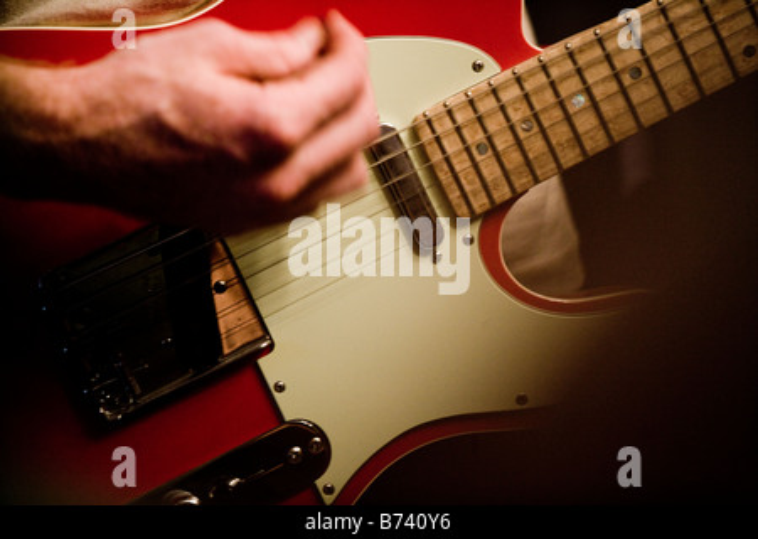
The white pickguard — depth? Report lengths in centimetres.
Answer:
About 31 centimetres
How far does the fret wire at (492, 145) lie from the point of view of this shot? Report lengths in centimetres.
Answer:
About 30 centimetres
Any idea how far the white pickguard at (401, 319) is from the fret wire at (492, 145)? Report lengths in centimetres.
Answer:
About 10 centimetres
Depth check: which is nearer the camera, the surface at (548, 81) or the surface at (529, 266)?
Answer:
The surface at (548, 81)
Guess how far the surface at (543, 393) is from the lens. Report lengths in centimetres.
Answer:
About 32 centimetres
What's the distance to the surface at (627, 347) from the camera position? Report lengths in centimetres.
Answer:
About 33 centimetres
